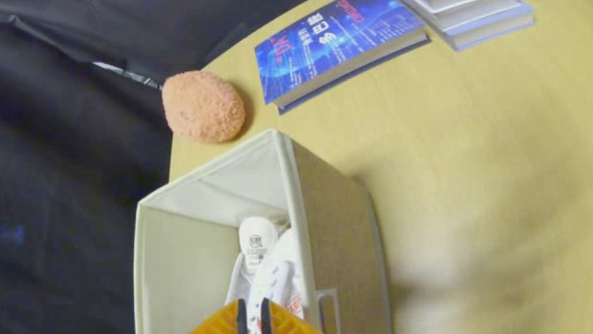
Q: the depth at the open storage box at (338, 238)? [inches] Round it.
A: 8in
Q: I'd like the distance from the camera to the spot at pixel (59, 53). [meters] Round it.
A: 0.51m
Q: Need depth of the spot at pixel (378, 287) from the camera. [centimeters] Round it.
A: 24cm
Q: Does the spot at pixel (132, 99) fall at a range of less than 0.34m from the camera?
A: no
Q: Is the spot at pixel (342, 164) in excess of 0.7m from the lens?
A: no
